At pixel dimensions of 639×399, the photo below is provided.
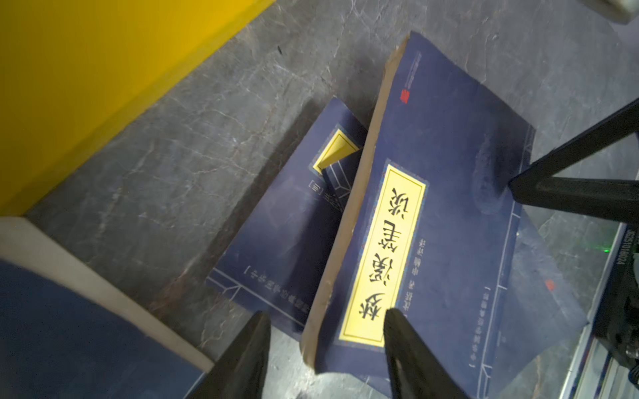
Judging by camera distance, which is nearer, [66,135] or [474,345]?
[66,135]

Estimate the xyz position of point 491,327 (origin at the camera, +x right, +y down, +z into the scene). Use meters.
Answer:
(0.113, 0.082, 0.150)

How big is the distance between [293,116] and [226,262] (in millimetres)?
101

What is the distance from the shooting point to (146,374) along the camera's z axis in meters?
0.111

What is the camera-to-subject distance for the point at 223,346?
13.2 cm

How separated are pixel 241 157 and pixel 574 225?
0.317 m

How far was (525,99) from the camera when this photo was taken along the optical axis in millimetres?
227

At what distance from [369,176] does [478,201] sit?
8.6 cm

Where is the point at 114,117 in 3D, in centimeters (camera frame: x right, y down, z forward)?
(-11.5, -4.1, 12.3)

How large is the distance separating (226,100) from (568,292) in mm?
279

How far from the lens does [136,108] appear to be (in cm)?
13.1

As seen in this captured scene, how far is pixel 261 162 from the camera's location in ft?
0.494

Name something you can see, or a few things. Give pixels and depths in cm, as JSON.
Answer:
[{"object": "top navy book", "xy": [450, 145], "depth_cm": 14.5}]

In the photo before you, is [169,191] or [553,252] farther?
[553,252]

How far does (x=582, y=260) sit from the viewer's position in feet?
0.722

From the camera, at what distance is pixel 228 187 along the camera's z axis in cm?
14.3

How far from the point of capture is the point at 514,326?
0.519 ft
